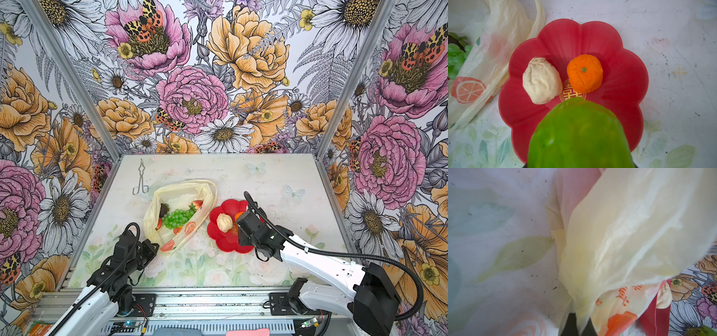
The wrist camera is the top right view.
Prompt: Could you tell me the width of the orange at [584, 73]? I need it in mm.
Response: 60 mm

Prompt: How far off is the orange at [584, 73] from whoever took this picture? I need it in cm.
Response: 15.6 cm

